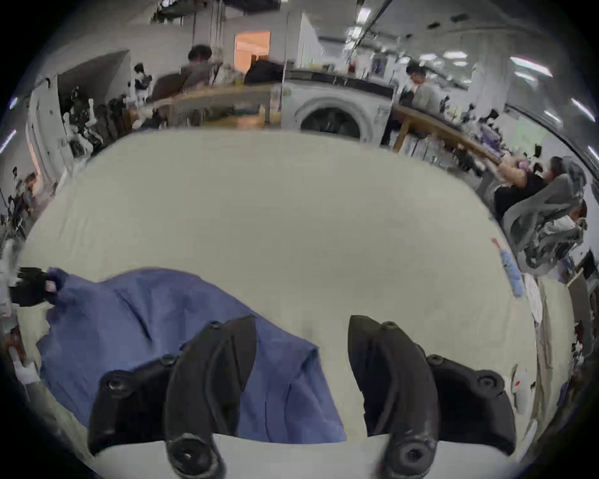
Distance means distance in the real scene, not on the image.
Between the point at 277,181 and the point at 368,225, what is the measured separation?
0.207 metres

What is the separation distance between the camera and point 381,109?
72.5 centimetres

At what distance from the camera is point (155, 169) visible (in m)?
0.402

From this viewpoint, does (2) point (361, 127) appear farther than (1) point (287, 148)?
Yes

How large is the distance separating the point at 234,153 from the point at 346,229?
376 millimetres

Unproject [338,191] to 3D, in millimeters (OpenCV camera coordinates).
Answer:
(84, -103, 374)

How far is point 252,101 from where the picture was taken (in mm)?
843

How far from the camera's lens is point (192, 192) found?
1.123 feet

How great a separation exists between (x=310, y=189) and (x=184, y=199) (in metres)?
0.268

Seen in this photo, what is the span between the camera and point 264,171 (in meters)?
0.399

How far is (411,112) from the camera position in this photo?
0.672m

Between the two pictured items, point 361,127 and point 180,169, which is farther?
point 361,127

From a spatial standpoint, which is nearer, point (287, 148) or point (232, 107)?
point (287, 148)

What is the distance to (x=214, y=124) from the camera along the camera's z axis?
1.110 m

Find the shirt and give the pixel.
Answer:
[180,341]

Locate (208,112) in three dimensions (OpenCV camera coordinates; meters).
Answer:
(-0.787, -1.093, 1.187)

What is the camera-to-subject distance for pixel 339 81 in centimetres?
65.2

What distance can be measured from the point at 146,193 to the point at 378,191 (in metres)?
0.564
